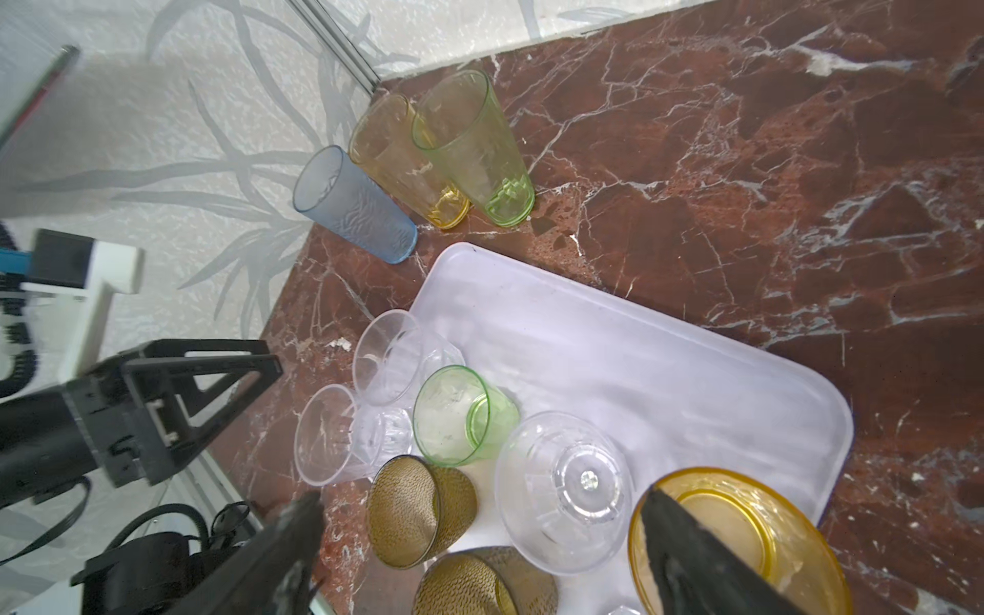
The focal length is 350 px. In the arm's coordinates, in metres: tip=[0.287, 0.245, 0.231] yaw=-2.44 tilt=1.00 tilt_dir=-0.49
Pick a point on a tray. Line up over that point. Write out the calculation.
Tray: pixel (688, 395)
Where the gripper would land: (622, 492)
Error right in the image ≈ 0.057 m
Error up in the image ≈ 0.063 m
Image right, in the arm's axes = (cos(yaw), sin(yaw)) = (cos(-2.44), sin(-2.44)) = (-0.764, -0.645)
Image up, in the arm's axes = (-sin(yaw), cos(yaw)) = (0.645, -0.764)
Move = error right · image right + error up · image up = 0.057 · (-0.764, -0.645) + 0.063 · (0.645, -0.764) = (-0.003, -0.085) m
New position = tip + move = (0.287, 0.245) + (-0.003, -0.085) = (0.284, 0.160) m
Distance to move = √((-0.003)² + (-0.085)²) = 0.085 m
Lined up already (within 0.02 m)? 0.085 ≥ 0.02, so no
